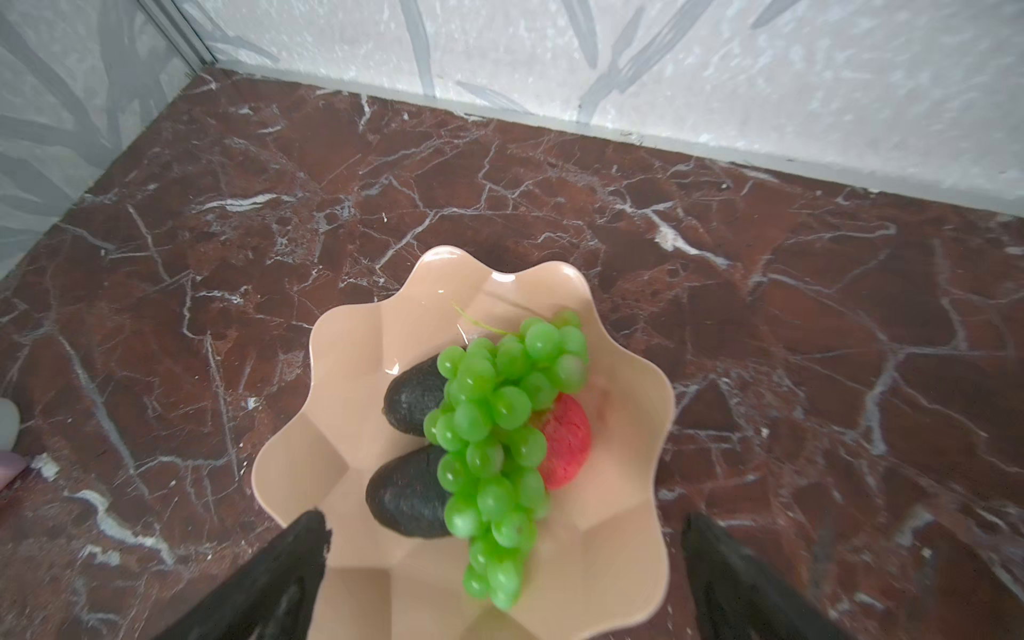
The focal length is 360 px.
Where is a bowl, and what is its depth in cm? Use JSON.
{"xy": [595, 585], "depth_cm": 19.6}
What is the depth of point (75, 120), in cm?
46.6
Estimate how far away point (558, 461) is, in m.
0.212
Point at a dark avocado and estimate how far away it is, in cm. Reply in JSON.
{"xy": [407, 496], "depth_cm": 21.6}
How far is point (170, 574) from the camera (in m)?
0.267
